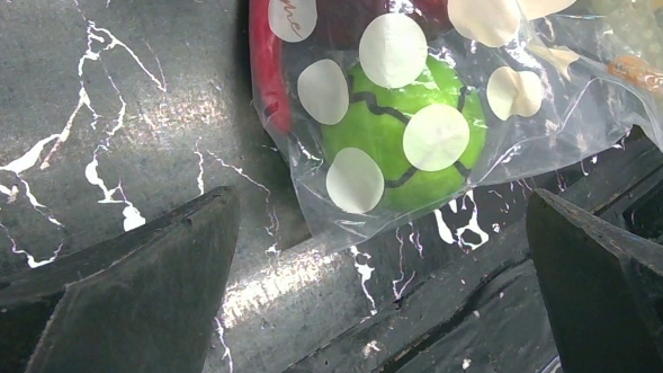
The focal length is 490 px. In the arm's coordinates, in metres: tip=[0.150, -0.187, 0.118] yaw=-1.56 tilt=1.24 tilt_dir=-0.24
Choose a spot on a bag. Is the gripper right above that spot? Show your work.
Bag: pixel (494, 5)
Spot straight below the gripper: (251, 229)
Gap right in the image: about 0.043 m
Gap up in the image: about 0.077 m
Image right, in the arm's axes = (cos(yaw), sin(yaw)) = (cos(-1.56), sin(-1.56)) = (0.011, -1.000)
Image up, in the arm's axes = (-sin(yaw), cos(yaw)) = (1.000, 0.011)
Move = gap right * image right + gap up * image up = 0.043 * (0.011, -1.000) + 0.077 * (1.000, 0.011) = (0.077, -0.042) m
Target = tip + move = (0.150, -0.187) + (0.077, -0.042) = (0.227, -0.229) m
Length of the move = sqrt(0.077^2 + (-0.042)^2) = 0.088 m
Lined up (within 0.02 m)? 0.088 >= 0.02, so no
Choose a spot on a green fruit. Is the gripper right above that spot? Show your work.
Green fruit: pixel (368, 131)
Spot straight below the gripper: (251, 229)
Gap right in the image: about 0.023 m
Gap up in the image: about 0.037 m
Image right, in the arm's axes = (cos(yaw), sin(yaw)) = (cos(-1.56), sin(-1.56)) = (0.011, -1.000)
Image up, in the arm's axes = (-sin(yaw), cos(yaw)) = (1.000, 0.011)
Move = gap right * image right + gap up * image up = 0.023 * (0.011, -1.000) + 0.037 * (1.000, 0.011) = (0.037, -0.023) m
Target = tip + move = (0.150, -0.187) + (0.037, -0.023) = (0.187, -0.210) m
Length of the move = sqrt(0.037^2 + (-0.023)^2) = 0.044 m
Lined up (within 0.02 m)? 0.044 >= 0.02, so no
